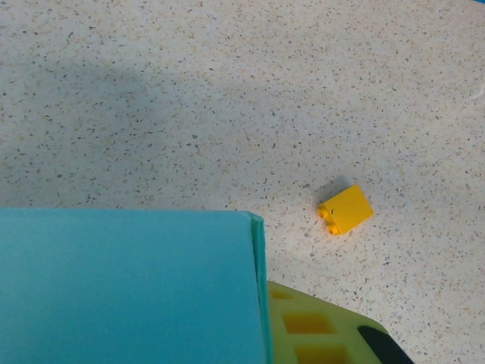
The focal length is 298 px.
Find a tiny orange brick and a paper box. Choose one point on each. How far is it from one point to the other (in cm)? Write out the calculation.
Tiny orange brick: pixel (346, 210), depth ≈ 25.7 cm
Paper box: pixel (122, 288), depth ≈ 5.4 cm
Offset across the image ≈ 11.1 cm
Depth offset = 25.7 - 5.4 = 20.3 cm
Straight-line distance = √(offset across the image² + depth offset²) = √(11.1² + 20.3²) = 23.1 cm
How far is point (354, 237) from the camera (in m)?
0.270
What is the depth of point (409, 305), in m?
0.266
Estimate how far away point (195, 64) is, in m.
0.275
